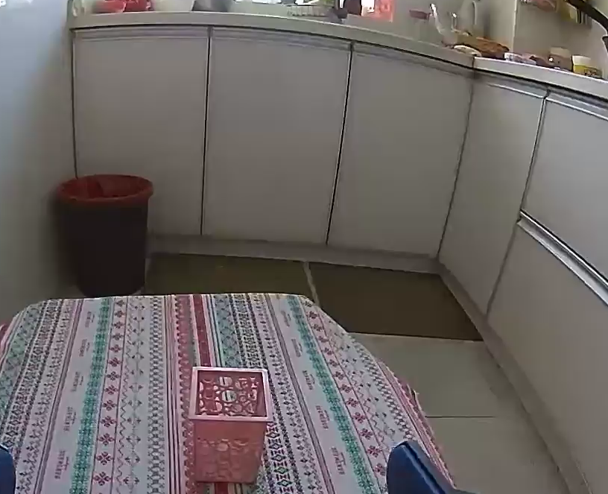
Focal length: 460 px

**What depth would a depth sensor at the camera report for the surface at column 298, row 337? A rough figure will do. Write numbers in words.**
seventy centimetres

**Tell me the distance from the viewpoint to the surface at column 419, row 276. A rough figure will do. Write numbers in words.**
one hundred fifty-nine centimetres

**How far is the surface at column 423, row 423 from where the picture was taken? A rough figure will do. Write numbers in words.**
fifty-seven centimetres

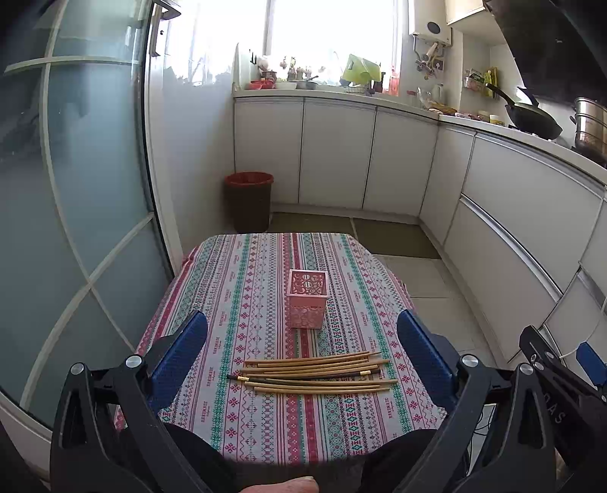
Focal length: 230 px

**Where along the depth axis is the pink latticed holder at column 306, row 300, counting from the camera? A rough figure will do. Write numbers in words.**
forty-two centimetres

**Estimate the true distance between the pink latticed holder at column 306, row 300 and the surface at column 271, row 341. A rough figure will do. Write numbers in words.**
twelve centimetres

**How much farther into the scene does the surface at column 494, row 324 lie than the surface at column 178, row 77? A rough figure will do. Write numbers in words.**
nine centimetres

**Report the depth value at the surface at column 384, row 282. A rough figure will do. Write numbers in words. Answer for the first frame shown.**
one hundred fifty-two centimetres

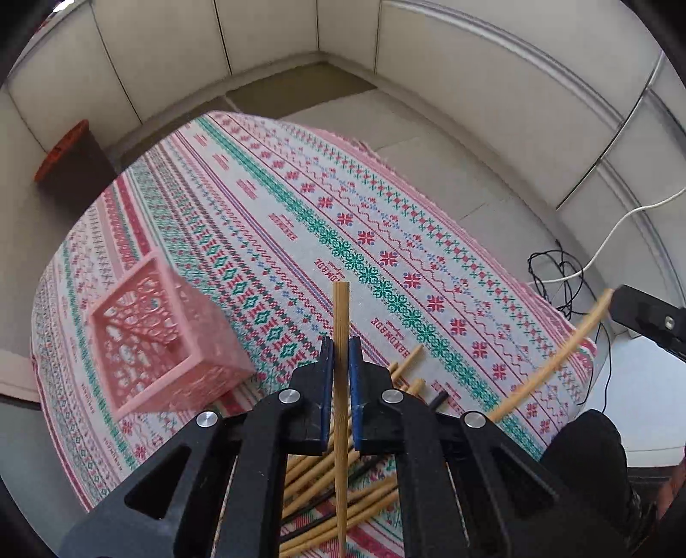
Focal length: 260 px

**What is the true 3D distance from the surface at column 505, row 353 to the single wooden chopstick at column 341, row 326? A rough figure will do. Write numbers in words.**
eighteen centimetres

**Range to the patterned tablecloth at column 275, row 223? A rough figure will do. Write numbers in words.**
twenty-five centimetres

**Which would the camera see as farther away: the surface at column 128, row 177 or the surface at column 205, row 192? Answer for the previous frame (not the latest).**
the surface at column 205, row 192

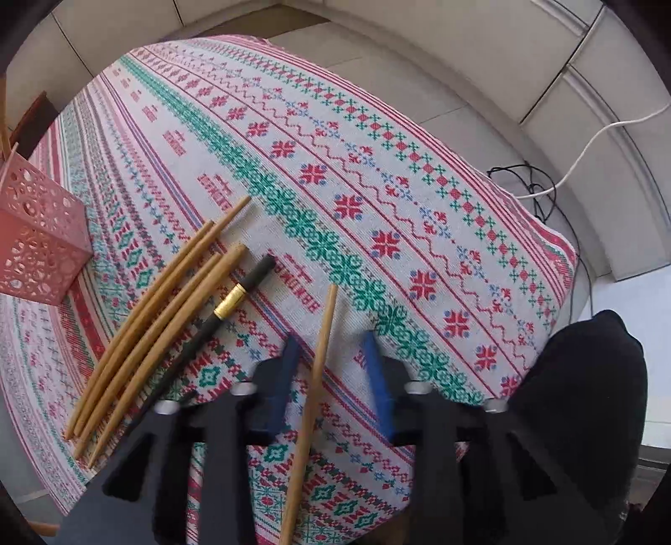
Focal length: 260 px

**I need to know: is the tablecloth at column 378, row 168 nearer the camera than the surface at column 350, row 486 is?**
no

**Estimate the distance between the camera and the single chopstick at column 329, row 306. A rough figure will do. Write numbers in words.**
twelve centimetres

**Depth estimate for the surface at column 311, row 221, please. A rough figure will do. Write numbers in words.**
fourteen centimetres

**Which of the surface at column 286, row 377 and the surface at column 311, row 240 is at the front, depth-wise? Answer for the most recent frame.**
the surface at column 286, row 377

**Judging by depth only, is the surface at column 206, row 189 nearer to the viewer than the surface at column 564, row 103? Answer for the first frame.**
no

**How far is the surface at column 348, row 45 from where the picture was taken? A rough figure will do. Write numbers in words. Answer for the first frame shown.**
one hundred twenty-six centimetres

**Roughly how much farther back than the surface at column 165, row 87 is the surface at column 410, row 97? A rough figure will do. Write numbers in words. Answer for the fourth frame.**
thirty-two centimetres

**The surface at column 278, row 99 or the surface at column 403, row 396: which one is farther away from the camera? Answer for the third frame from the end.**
the surface at column 278, row 99

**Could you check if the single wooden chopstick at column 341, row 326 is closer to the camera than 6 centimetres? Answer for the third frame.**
no

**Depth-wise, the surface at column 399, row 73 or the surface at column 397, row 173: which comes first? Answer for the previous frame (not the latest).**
the surface at column 397, row 173

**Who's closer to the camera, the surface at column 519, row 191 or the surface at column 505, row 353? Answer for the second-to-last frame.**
the surface at column 505, row 353

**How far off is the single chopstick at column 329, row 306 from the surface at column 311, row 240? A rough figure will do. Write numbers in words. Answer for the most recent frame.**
four centimetres

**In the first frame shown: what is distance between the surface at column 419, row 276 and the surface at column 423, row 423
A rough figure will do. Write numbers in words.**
one hundred six centimetres

